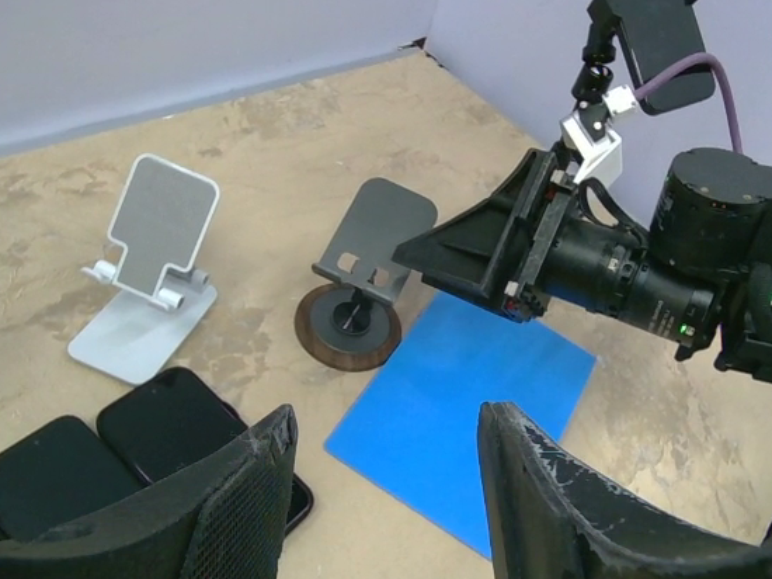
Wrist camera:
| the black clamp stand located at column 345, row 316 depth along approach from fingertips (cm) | 27.0 |
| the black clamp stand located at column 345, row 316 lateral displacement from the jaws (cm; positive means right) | -6.6 |
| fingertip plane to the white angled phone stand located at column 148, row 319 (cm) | 23.3 |
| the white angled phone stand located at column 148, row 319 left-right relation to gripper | left |
